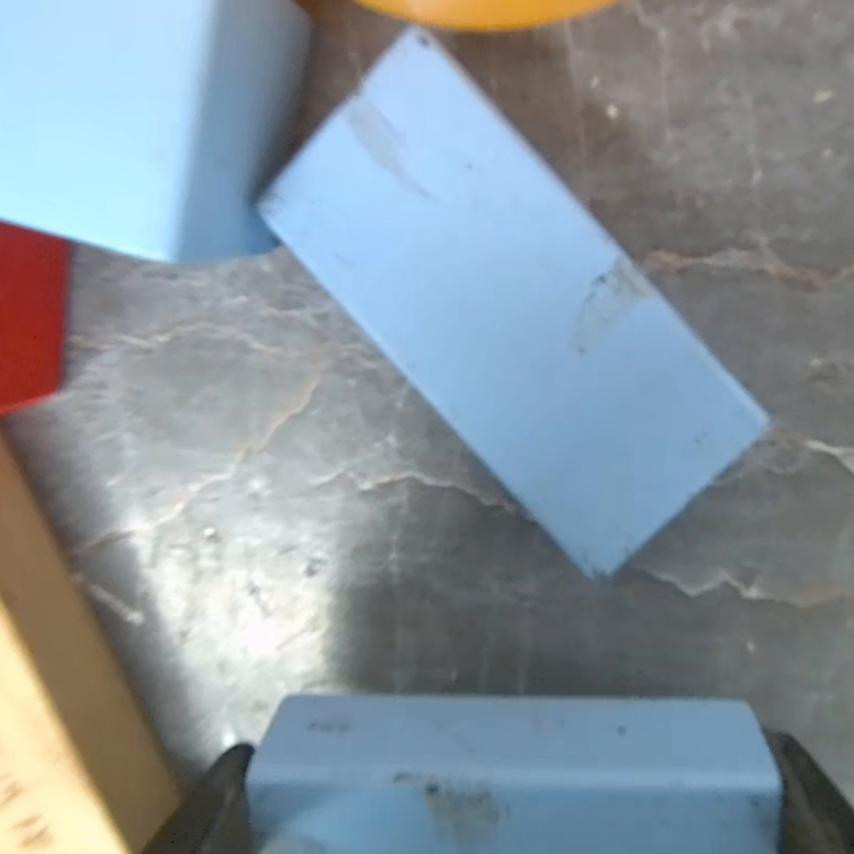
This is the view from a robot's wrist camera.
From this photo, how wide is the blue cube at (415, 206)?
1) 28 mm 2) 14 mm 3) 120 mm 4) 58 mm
1
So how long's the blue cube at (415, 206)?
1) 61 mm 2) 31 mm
1
